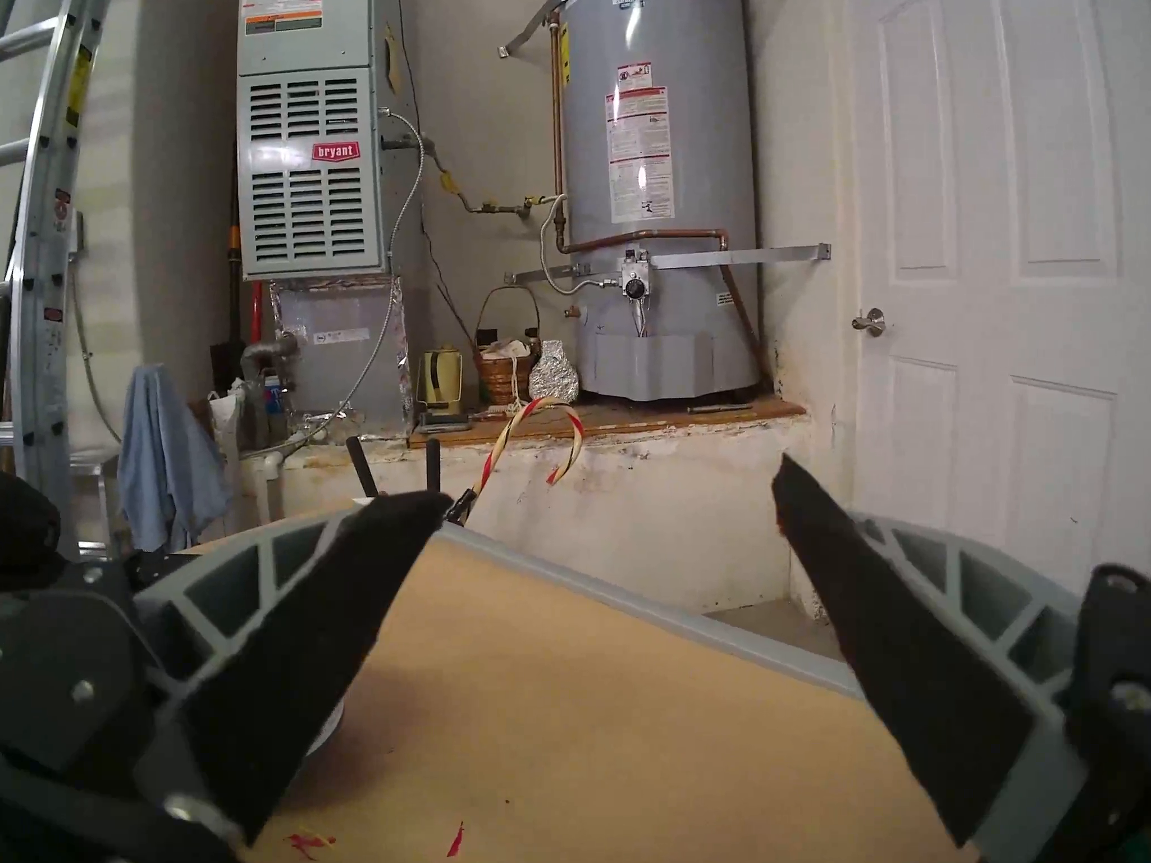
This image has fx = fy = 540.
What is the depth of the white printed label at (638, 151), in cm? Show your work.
Physical size ≈ 38.3 cm
Edge pixels: (635, 88), (643, 219)
Size in pixels = √((643 - 635)² + (219 - 88)²) = 131 px
Distance from the camera = focal length · physical size / size in pixels = 540 · 38.3 / 131 = 157.9 cm
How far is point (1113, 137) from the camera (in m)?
0.674
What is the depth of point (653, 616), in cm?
33.1
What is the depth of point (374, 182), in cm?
130.8
